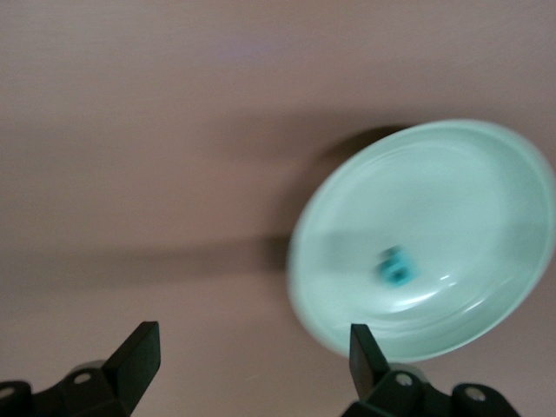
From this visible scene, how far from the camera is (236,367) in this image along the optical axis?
0.989 ft

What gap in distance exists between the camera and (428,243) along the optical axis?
0.264m

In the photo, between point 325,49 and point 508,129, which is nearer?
point 325,49

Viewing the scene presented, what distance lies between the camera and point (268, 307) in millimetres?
279

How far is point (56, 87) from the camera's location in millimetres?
203

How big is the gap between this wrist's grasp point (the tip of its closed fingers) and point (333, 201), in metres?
0.108

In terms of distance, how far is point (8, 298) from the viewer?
25.3cm

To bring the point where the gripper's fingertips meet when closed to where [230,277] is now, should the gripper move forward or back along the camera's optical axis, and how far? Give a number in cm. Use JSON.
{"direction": "forward", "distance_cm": 10.1}

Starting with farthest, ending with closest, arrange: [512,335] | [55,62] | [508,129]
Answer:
[512,335] → [508,129] → [55,62]

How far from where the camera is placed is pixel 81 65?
199 mm

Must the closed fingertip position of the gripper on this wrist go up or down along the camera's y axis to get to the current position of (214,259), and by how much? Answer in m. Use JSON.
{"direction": "up", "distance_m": 0.022}

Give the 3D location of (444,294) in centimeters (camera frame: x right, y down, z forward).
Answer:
(13.9, 7.1, 28.3)

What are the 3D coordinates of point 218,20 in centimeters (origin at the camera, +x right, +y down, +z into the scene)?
(-3.6, -11.2, 19.7)

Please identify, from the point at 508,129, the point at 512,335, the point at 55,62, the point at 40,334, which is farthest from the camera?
the point at 512,335

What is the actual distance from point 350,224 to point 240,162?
0.092 metres

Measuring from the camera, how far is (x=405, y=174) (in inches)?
9.39

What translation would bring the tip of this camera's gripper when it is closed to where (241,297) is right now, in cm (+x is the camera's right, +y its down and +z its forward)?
(-2.0, 1.1, 10.9)

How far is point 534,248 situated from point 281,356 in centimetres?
22.5

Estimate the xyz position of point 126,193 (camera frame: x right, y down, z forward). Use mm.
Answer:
(-106, -12, 231)

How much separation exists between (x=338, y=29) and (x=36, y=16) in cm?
17.4

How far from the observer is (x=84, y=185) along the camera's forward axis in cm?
22.7

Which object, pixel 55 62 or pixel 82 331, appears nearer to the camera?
pixel 55 62

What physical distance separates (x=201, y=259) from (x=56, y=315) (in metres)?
0.126

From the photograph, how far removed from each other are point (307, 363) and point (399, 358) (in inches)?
3.18

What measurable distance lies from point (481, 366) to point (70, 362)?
0.381m

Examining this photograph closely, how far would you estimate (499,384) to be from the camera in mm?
343

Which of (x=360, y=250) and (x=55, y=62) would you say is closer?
(x=55, y=62)
